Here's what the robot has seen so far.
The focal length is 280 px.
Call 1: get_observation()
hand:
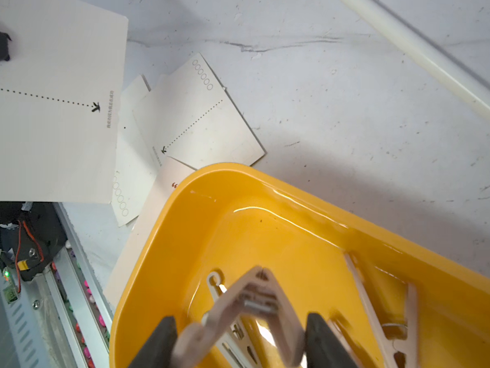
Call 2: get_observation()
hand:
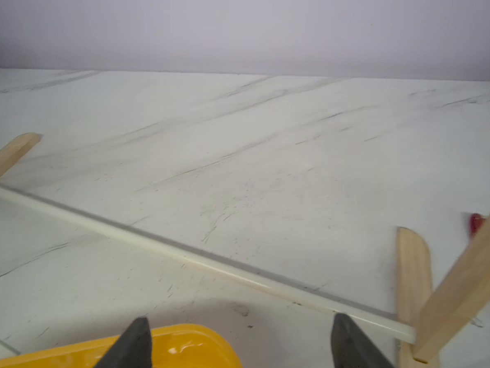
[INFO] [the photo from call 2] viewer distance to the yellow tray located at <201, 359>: 24.1 centimeters.
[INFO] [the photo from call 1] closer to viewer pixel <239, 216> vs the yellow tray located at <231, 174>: The yellow tray located at <231, 174>.
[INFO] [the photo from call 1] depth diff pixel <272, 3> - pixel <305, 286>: 6.4 centimeters.
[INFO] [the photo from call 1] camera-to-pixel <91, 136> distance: 20.7 centimeters.
